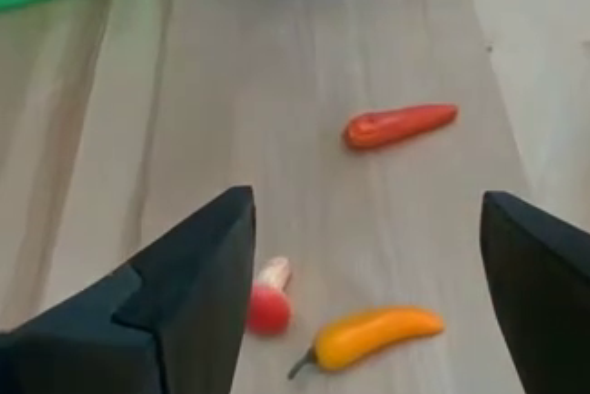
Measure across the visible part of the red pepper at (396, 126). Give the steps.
True span ~ 5.5 cm
Endpoints: (344, 135), (455, 117)
Span in pixels = sqrt((455 - 344)**2 + (135 - 117)**2) = 112 px
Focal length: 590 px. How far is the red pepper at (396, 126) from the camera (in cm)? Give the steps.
Depth = focal length * true span / span in pixels = 590 * 5.5 / 112 = 29.0 cm
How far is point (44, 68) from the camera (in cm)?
38.1
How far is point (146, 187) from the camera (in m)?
0.31
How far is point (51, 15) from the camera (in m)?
0.41
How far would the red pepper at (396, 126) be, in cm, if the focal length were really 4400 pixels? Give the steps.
Depth = focal length * true span / span in pixels = 4400 * 5.5 / 112 = 216.1 cm
